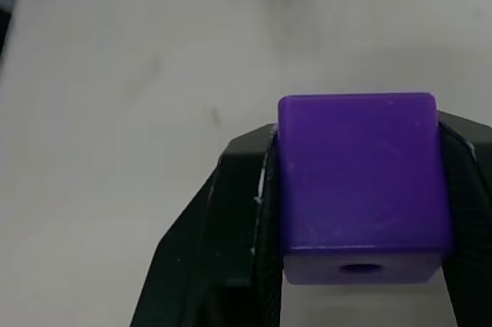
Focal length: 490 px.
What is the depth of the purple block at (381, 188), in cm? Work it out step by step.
Physical size ~ 2.6 cm
Opposite edges: (282, 192), (445, 186)
Apparent size = sqrt((445 - 282)**2 + (192 - 186)**2) = 163 px
Distance from the camera = focal length * physical size / apparent size = 490 * 2.6 / 163 = 7.8 cm
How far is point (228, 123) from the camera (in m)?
0.133
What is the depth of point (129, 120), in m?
0.135
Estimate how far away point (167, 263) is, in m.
0.062
